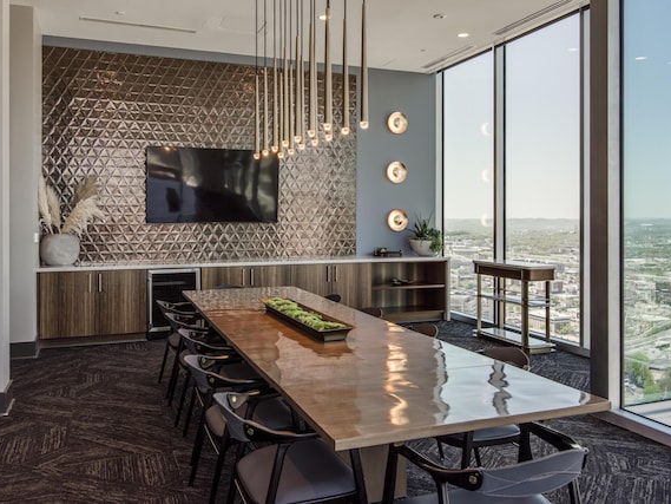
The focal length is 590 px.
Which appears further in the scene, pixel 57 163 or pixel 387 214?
pixel 387 214

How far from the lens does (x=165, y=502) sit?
2.95 metres

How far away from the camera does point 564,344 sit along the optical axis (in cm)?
646

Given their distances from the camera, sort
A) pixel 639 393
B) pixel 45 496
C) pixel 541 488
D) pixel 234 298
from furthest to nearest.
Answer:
pixel 234 298 → pixel 639 393 → pixel 45 496 → pixel 541 488

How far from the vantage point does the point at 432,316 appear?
822 centimetres

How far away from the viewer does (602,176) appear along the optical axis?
13.8ft

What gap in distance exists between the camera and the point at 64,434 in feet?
12.8

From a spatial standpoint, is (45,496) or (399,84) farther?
(399,84)

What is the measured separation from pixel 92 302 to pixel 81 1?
124 inches

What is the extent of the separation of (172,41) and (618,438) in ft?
20.6

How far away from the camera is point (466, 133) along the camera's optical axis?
824 centimetres

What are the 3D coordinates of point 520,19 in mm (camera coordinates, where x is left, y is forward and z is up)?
(-2046, 6475, 2568)

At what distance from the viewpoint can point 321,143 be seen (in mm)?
8242

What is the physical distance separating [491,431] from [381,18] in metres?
5.00

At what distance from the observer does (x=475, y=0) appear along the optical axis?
5.92 meters

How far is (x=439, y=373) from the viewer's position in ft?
8.55

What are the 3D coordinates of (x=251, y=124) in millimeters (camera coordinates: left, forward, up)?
(1112, 7766, 1691)

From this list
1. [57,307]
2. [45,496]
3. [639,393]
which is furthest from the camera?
[57,307]

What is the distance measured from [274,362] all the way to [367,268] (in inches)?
202

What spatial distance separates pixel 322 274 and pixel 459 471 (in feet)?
19.1

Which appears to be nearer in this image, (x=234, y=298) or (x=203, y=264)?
(x=234, y=298)

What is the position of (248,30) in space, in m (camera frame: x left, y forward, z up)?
(1.00, 6.70, 2.54)

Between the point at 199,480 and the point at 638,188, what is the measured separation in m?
3.47
